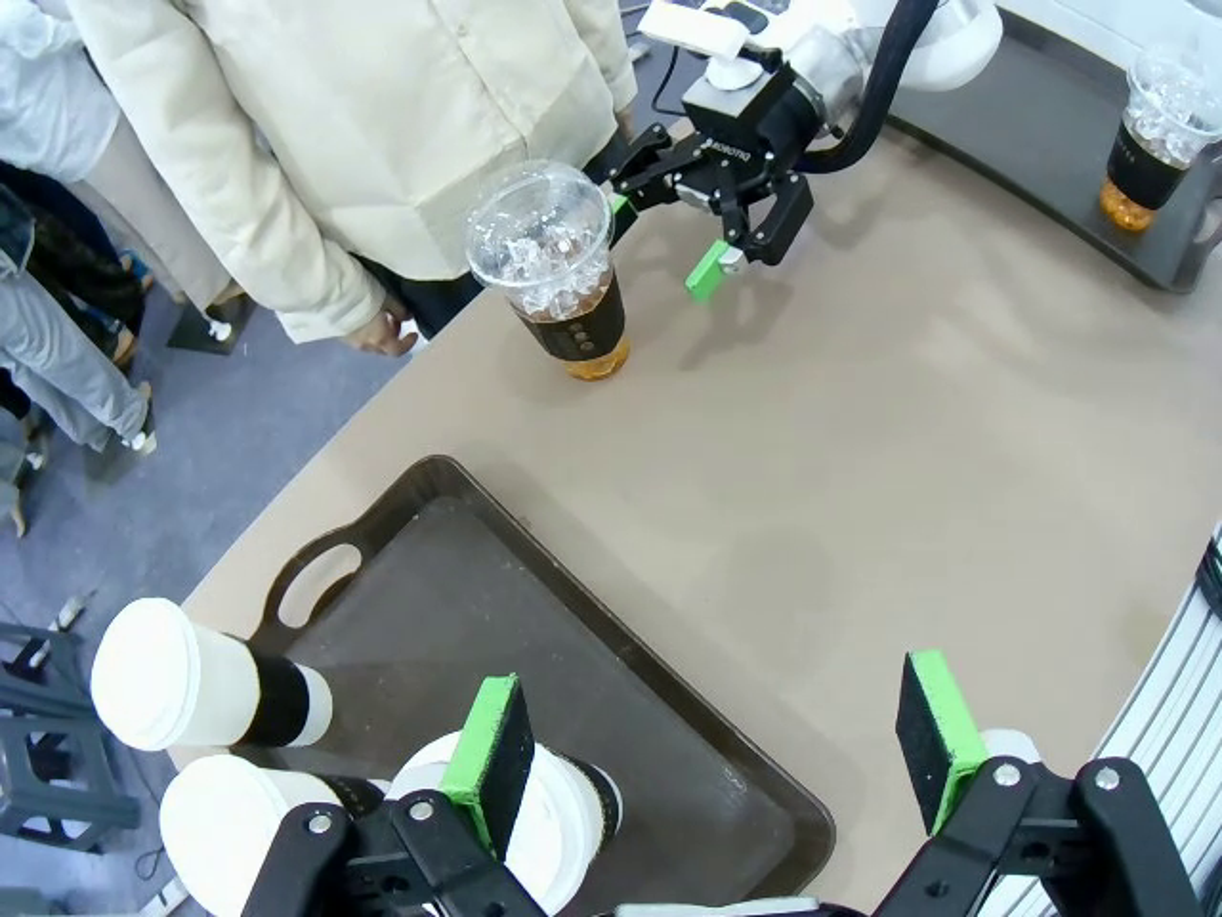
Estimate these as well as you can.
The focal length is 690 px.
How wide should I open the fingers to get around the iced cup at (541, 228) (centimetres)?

roughly 8.1 cm

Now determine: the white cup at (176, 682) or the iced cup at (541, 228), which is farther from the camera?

the iced cup

